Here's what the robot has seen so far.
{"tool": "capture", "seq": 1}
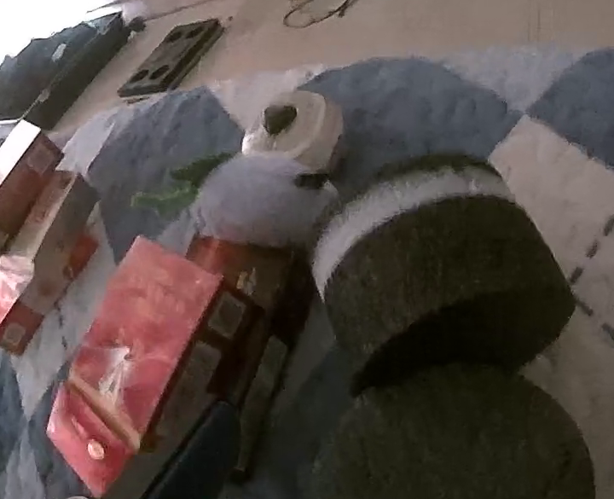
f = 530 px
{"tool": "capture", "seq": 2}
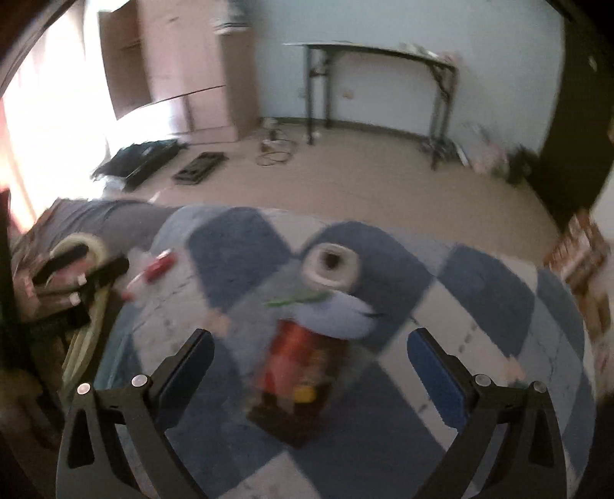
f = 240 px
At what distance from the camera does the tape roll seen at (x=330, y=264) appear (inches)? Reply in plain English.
It's 9.3 inches away.
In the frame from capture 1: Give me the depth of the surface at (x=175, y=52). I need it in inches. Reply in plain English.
Looks like 63.3 inches.
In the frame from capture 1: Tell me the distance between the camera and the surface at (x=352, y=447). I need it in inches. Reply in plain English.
Close to 5.4 inches.
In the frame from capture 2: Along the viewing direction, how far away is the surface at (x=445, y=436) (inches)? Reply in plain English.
5.9 inches.
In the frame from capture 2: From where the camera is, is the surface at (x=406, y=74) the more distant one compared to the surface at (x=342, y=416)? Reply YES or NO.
YES.
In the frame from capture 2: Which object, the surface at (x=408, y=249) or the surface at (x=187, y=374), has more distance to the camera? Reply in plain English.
Looks like the surface at (x=408, y=249).
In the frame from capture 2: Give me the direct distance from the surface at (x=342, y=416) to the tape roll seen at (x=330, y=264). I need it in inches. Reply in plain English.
5.7 inches or so.
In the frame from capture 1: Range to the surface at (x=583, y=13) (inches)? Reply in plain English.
Maybe 44.3 inches.
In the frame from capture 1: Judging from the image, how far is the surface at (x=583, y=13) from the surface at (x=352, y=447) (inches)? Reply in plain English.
roughly 53.5 inches
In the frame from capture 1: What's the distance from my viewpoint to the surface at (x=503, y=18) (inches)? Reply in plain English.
Roughly 48.0 inches.
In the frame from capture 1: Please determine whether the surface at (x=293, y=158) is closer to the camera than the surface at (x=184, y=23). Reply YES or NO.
YES.
